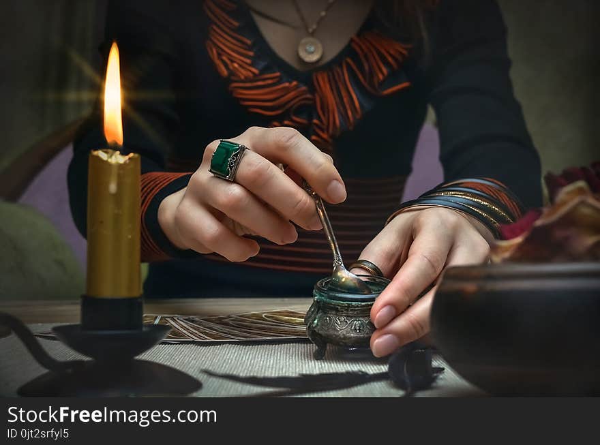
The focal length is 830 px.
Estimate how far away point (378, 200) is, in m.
0.766
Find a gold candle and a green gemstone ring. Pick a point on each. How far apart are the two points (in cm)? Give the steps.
Gold candle: at (112, 223), depth: about 39.6 cm
Green gemstone ring: at (226, 159), depth: about 49.1 cm
Offset across the image: about 5.9 cm
Depth offset = 49.1 - 39.6 = 9.5 cm
Total distance = sqrt(offset across the image^2 + depth offset^2) = sqrt(5.9^2 + 9.5^2) = 11.2 cm
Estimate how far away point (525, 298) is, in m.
0.378
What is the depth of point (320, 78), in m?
0.683
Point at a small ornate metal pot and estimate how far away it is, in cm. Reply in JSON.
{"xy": [341, 315], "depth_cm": 47.0}
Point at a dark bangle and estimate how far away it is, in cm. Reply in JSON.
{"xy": [472, 201], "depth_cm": 51.2}
